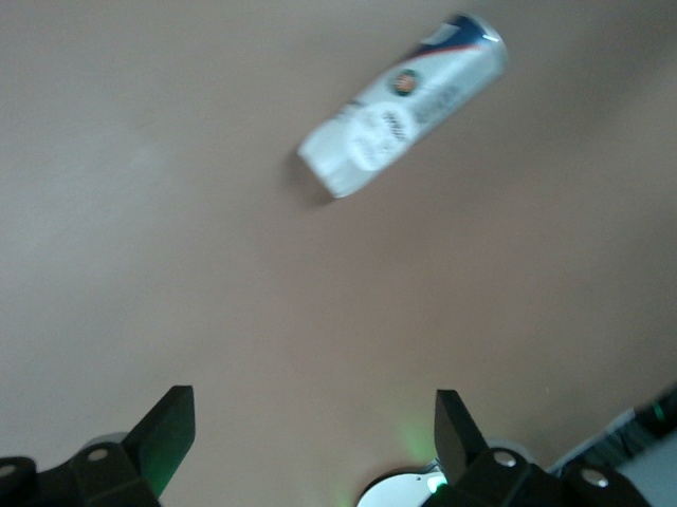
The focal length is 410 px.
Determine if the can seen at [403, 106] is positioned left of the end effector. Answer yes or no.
No
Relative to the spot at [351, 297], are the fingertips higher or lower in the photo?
Lower
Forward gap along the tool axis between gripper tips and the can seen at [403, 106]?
9.7 in
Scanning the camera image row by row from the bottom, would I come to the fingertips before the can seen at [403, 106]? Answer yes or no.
Yes
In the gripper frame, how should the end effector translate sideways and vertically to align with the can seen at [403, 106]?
Right 2.7 in and up 7.4 in
